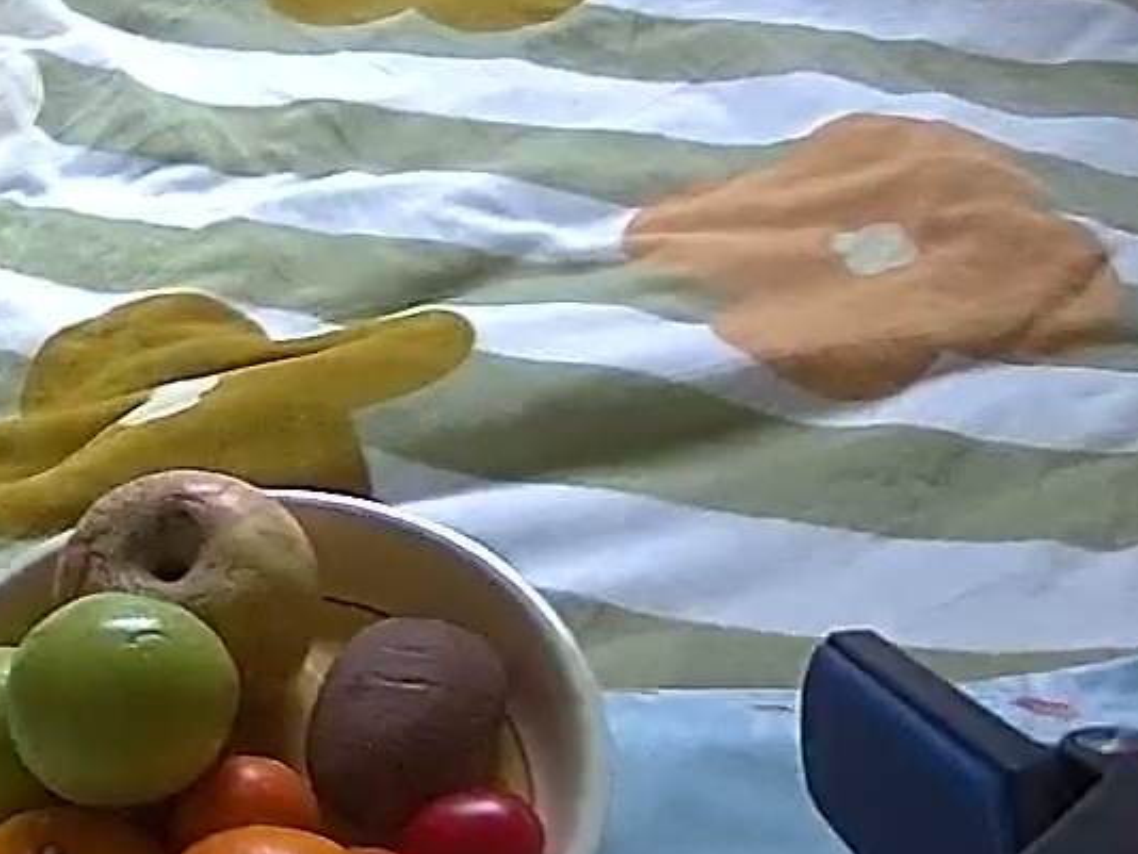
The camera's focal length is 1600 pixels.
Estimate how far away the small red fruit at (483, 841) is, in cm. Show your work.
True size ≈ 3.7 cm
Edge pixels: (397, 841), (546, 841)
Size in the image = 546 - 397 = 149 px
Depth = focal length × true size / size in the image = 1600 × 3.7 / 149 = 39.7 cm
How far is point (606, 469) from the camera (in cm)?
77.2
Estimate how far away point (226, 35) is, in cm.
115.5
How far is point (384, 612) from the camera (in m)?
0.468
